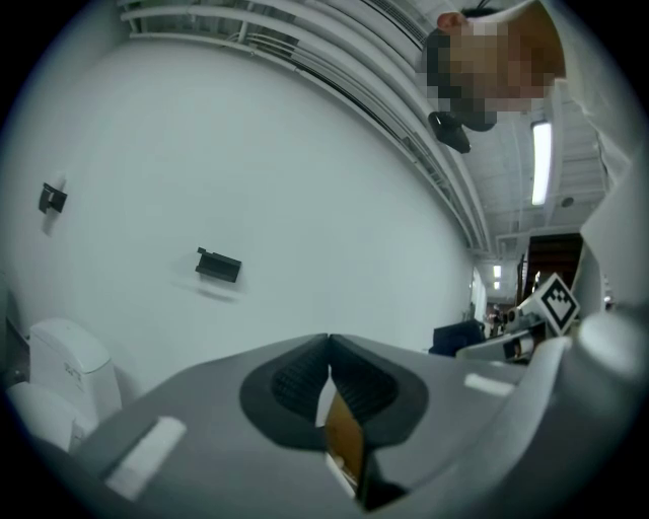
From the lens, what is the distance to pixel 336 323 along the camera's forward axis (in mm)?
846

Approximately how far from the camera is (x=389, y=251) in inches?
42.71

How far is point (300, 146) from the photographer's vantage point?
75.2 cm

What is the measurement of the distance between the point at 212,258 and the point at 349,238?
71.2cm

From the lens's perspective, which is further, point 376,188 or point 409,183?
point 409,183

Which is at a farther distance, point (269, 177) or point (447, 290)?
point (447, 290)

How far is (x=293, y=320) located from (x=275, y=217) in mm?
517

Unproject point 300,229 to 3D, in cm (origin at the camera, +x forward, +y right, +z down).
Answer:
(75.3, -13.7, -15.2)

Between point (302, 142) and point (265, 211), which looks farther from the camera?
point (302, 142)

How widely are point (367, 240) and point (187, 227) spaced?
97.3 cm

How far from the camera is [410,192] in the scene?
4.233 ft

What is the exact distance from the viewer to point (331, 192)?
845mm

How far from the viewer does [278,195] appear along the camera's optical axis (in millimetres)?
695

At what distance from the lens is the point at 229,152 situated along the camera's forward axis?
0.567 m

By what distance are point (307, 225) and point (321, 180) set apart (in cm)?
28.9

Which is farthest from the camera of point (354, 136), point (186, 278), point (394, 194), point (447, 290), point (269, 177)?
point (447, 290)

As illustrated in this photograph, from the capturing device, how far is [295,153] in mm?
736

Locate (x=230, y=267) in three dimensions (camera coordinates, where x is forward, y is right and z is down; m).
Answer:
(0.567, -0.401, 0.031)

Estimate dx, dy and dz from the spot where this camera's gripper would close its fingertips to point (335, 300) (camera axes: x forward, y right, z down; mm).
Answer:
(734, 33, 179)

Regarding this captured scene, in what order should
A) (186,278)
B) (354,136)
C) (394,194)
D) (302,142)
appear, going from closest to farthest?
(186,278), (302,142), (354,136), (394,194)

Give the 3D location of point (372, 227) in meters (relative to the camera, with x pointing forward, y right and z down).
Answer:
(1.002, 0.304, -0.219)

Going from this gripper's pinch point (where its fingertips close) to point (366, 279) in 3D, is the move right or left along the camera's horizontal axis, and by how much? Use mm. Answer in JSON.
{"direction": "right", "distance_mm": 241}

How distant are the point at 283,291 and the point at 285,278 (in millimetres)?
64

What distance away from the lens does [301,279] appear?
0.750m

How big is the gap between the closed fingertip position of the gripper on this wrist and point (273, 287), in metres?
0.634

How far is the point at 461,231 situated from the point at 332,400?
3.140 metres

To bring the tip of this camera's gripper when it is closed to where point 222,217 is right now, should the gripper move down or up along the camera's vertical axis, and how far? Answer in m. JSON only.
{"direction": "up", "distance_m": 0.237}
